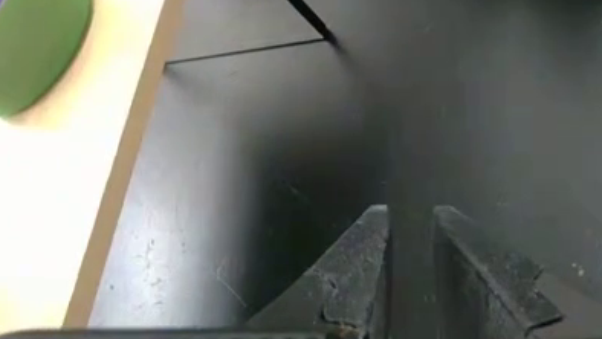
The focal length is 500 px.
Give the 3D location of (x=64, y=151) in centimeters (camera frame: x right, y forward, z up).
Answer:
(-11.8, 26.8, 0.9)

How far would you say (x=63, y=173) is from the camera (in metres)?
0.263

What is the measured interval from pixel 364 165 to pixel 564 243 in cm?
13.8

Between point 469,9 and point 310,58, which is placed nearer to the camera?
point 469,9

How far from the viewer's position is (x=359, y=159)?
344mm

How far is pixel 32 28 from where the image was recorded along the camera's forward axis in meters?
0.264

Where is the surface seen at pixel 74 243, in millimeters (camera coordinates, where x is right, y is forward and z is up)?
(-102, 241, -33)

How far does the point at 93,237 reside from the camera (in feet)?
0.781

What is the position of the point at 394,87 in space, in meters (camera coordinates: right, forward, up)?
(0.068, 0.348, 0.059)

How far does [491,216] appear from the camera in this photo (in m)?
0.283

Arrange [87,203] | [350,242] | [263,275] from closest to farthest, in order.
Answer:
[350,242] < [87,203] < [263,275]

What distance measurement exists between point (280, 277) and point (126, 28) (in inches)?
7.30

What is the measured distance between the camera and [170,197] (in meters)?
0.434

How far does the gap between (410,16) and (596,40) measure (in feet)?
0.439

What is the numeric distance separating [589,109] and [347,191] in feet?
0.532

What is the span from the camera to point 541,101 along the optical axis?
28.7 cm

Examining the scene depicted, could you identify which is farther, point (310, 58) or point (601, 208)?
point (310, 58)

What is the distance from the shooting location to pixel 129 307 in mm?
417

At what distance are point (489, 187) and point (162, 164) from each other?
0.286 metres

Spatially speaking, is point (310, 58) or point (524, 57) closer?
point (524, 57)

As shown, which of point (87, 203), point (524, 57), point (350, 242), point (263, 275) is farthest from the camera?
point (263, 275)

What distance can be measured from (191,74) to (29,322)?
0.283 m

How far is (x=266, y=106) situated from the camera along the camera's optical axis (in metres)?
0.410
